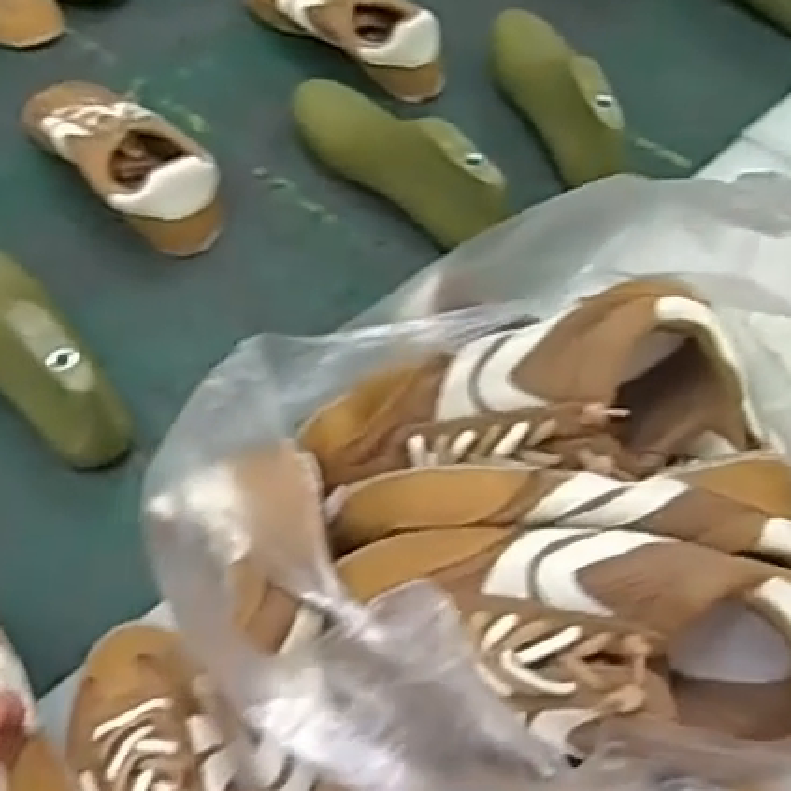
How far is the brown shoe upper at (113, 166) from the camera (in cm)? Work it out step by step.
Endpoints: (43, 89), (215, 242)
Real span ≈ 18.8 cm
Span in pixels = √((215 - 43)² + (242 - 89)²) = 230 px
Focal length ≈ 1110 px
Depth = focal length · real span / span in pixels = 1110 · 18.8 / 230 = 90.7 cm
